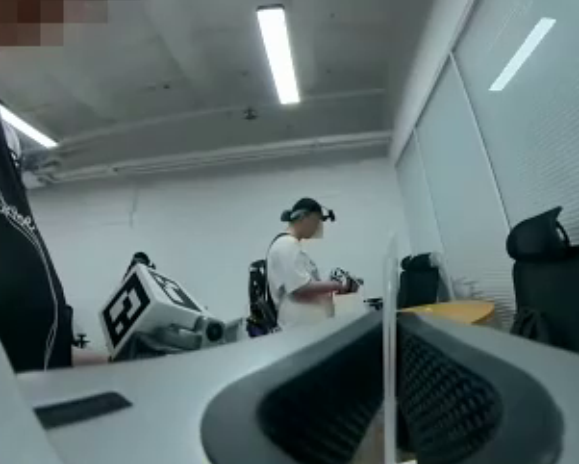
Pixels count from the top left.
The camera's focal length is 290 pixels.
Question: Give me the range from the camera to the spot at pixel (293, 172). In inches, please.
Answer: Looks like 158.4 in.

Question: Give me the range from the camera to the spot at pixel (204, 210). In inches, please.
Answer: 164.5 in from the camera.

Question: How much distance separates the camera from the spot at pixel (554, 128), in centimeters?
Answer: 78.0 cm from the camera.

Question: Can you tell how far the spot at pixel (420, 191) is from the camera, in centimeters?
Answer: The camera is 277.9 cm from the spot at pixel (420, 191).

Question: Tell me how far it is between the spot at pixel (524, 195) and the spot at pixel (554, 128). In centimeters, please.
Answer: approx 41.0 cm

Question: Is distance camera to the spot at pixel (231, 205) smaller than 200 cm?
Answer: No.

